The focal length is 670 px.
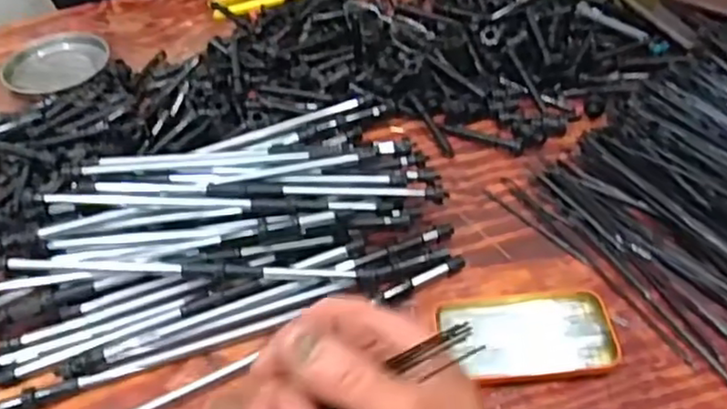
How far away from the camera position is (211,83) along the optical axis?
0.818 meters

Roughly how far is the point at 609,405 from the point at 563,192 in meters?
0.222

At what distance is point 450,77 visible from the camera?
79.3 centimetres

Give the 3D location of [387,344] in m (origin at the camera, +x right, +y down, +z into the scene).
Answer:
(0.011, 0.064, 0.309)

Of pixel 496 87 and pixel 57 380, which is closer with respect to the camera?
pixel 57 380

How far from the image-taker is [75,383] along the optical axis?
55.6 cm

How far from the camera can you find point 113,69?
85.4cm

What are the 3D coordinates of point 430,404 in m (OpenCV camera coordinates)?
(0.028, 0.085, 0.285)

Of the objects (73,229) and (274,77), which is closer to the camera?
(73,229)

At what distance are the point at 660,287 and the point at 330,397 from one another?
1.345ft

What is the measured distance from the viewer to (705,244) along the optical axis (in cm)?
61.0

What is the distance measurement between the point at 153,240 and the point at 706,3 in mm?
705

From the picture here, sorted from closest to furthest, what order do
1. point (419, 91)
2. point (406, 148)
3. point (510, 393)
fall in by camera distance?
point (510, 393)
point (406, 148)
point (419, 91)

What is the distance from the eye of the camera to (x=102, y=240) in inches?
25.42

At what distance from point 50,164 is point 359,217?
0.331 m

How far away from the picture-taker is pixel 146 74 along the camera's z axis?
84.8cm

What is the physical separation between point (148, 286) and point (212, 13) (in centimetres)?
47.2

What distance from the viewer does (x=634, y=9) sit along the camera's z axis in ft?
2.740

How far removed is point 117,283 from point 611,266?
1.481ft

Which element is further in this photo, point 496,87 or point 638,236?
point 496,87

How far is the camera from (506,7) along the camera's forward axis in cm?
83.4

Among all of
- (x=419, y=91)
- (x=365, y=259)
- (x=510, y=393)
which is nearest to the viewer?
(x=510, y=393)

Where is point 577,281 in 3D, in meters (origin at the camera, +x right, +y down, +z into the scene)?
(0.194, 0.069, 0.610)
